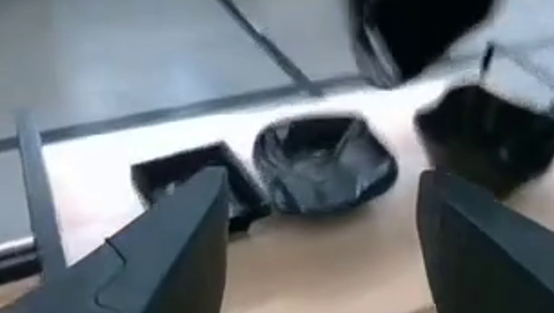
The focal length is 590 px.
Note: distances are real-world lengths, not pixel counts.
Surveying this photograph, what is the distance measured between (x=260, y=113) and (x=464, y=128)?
15.3 centimetres

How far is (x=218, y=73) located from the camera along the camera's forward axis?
241.5 centimetres

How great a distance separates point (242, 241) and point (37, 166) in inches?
4.77

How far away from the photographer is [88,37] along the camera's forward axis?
2.52m

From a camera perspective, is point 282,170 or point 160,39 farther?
point 160,39

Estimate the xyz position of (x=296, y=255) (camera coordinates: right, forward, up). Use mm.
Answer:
(11, 342, -55)

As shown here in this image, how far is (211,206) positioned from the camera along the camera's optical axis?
0.286 ft

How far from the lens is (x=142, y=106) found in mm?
2171

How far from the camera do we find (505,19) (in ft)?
10.46

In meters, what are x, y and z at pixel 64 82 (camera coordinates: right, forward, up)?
(-0.815, 2.238, 0.284)

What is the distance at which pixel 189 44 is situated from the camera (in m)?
2.58

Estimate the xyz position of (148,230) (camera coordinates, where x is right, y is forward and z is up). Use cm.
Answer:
(-1.7, 7.8, -0.9)

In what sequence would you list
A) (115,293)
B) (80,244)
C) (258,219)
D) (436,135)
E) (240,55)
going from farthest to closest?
1. (240,55)
2. (436,135)
3. (258,219)
4. (80,244)
5. (115,293)

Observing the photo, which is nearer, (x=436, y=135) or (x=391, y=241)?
(x=391, y=241)

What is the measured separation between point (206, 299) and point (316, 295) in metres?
0.24

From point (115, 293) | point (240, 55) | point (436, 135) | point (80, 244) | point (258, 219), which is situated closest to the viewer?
point (115, 293)

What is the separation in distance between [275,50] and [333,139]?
2.27 meters

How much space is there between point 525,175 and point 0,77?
7.263 ft

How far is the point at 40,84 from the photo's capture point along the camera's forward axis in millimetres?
2209

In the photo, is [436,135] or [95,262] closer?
[95,262]

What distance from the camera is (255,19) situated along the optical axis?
9.360 feet

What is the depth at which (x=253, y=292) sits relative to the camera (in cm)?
31.9

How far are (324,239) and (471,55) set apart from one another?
2.72 m
